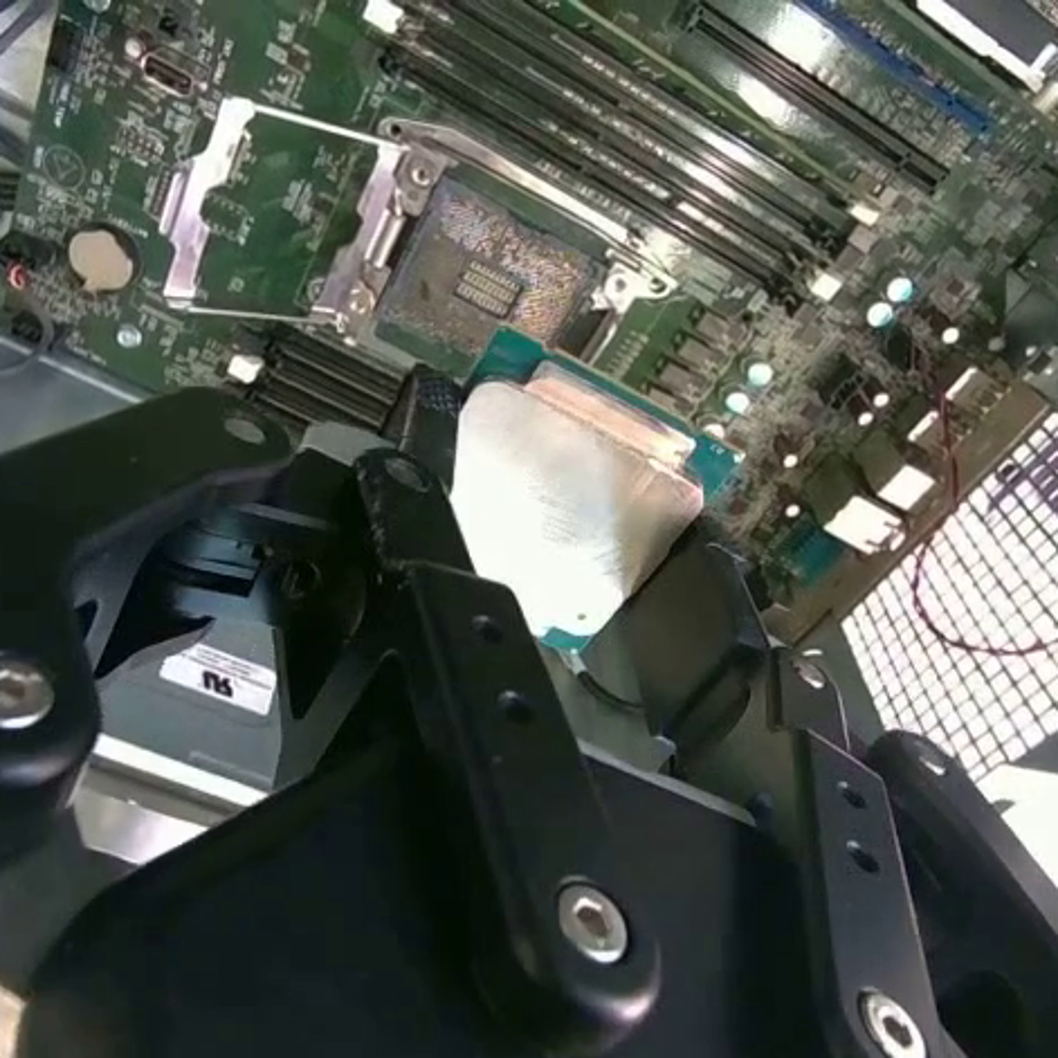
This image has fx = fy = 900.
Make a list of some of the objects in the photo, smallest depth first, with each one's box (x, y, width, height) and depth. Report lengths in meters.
1. black memory slot: [692, 2, 256, 189], 0.244 m
2. black memory slot: [427, 27, 393, 238], 0.254 m
3. black memory slot: [391, 40, 409, 257], 0.254 m
4. black memory slot: [452, 0, 402, 254], 0.257 m
5. metal CPU socket: [377, 180, 225, 182], 0.281 m

